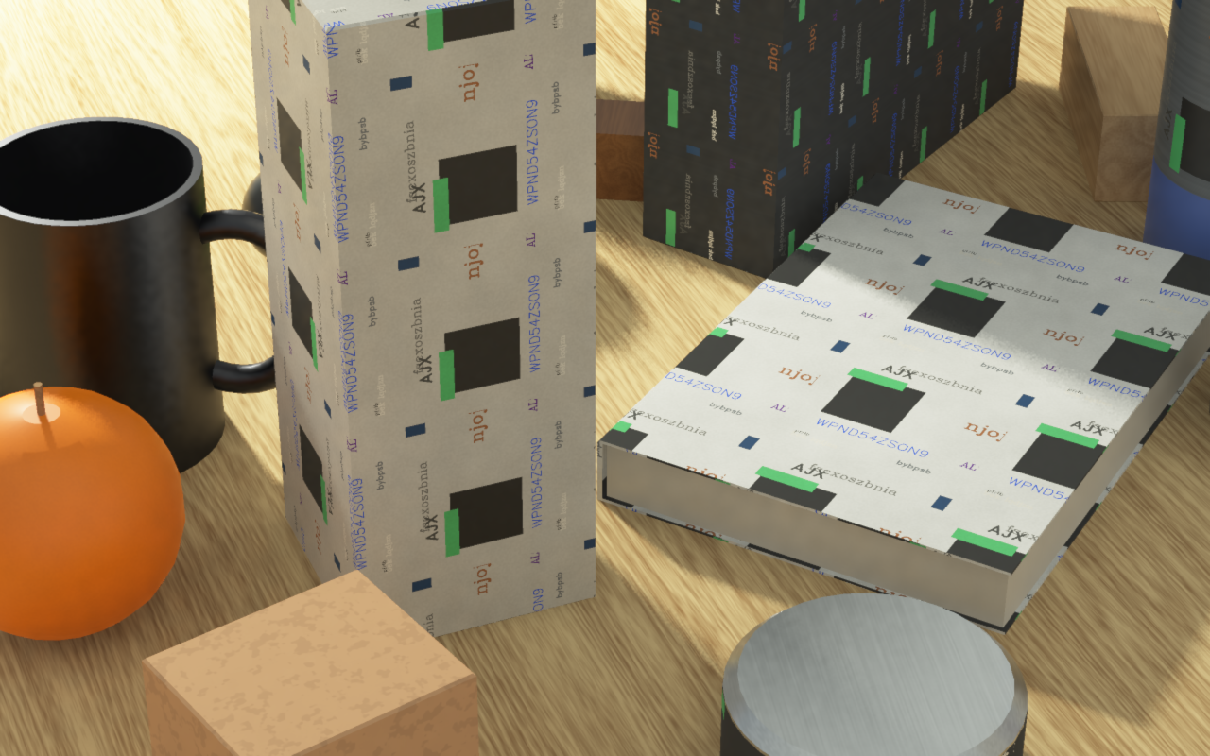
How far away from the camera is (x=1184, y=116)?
3.218 feet

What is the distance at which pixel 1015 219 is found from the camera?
3.304 ft

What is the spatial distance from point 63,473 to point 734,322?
25.7cm

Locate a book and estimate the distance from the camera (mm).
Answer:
(921, 398), 906 mm

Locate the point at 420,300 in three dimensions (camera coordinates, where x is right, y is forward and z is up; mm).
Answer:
(-52, 770, 22)

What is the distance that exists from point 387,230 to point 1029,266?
0.309 meters

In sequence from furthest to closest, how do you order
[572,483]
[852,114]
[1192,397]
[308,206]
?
1. [852,114]
2. [1192,397]
3. [572,483]
4. [308,206]

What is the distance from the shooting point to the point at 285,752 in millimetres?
694

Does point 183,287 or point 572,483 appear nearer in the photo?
point 572,483

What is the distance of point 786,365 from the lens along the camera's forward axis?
923 mm

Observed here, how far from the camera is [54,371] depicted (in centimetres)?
87.7

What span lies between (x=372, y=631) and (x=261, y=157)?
0.523 ft

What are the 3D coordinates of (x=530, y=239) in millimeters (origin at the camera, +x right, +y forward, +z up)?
(-21, 774, 39)

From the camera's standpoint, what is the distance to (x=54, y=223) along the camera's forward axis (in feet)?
2.781

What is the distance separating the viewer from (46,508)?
2.591ft

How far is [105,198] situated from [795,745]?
326 millimetres

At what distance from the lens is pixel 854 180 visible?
3.431 ft

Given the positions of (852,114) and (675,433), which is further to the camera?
(852,114)
